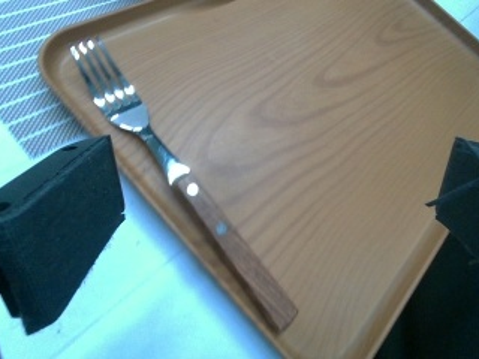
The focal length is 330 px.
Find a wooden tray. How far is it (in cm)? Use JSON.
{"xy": [313, 96], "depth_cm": 25.5}
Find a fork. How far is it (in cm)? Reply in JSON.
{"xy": [119, 103], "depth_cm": 20.0}
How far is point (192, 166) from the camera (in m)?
0.199
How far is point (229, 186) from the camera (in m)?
0.201
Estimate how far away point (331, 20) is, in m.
0.303
